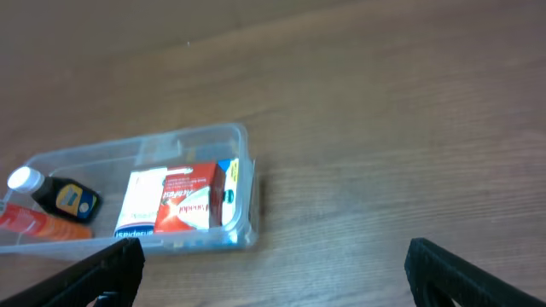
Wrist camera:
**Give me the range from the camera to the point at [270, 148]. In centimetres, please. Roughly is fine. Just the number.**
42

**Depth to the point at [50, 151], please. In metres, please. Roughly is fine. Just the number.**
0.53

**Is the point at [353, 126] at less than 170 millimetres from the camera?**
Nope

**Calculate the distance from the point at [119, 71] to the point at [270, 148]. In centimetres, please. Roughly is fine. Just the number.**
44

